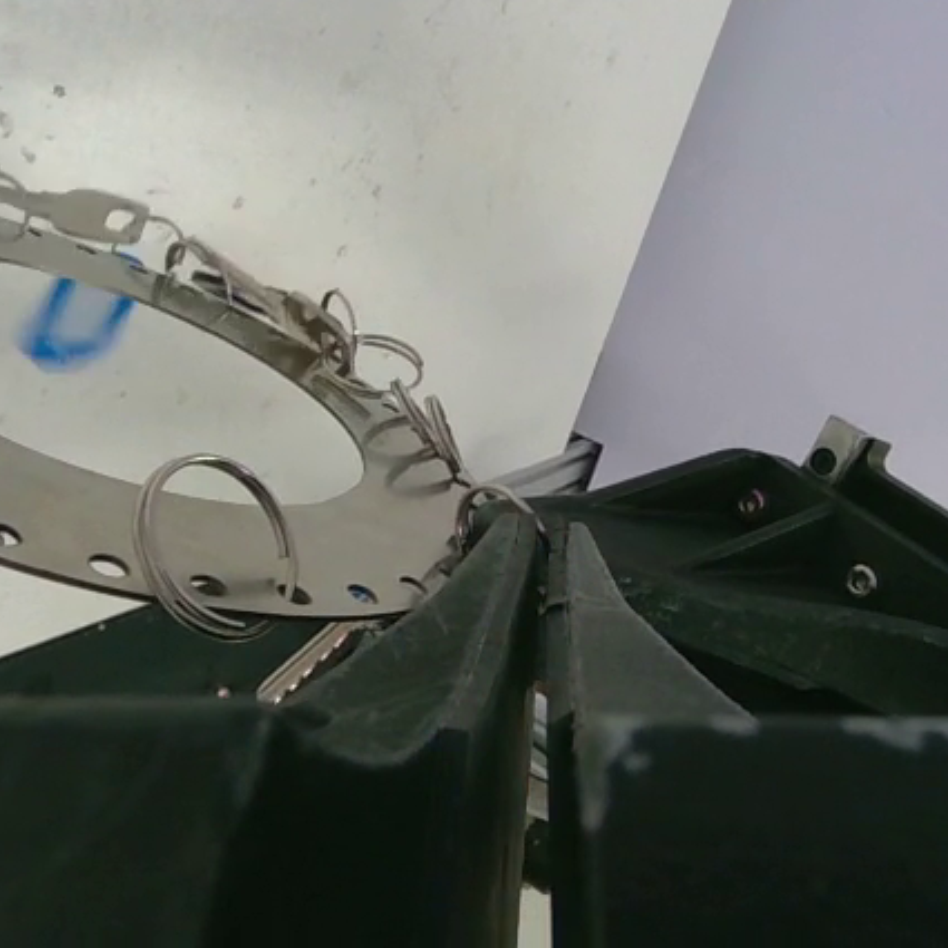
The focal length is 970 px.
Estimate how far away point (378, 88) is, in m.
0.437
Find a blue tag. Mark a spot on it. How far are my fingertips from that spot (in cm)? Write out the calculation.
Where the fingertips would meet: at (546, 534), depth: about 14.9 cm
Blue tag: at (68, 340), depth: about 34.6 cm
Forward = object depth - fingertip depth = 34.6 - 14.9 = 19.7 cm
Right of the fingertips: about -17.9 cm
Down from the fingertips: about -4.7 cm
Straight-line distance = sqrt(forward^2 + right^2 + down^2) = sqrt(19.7^2 + (-17.9)^2 + (-4.7)^2) = 27.0 cm
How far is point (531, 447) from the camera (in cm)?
80.6
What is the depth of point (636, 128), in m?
0.711
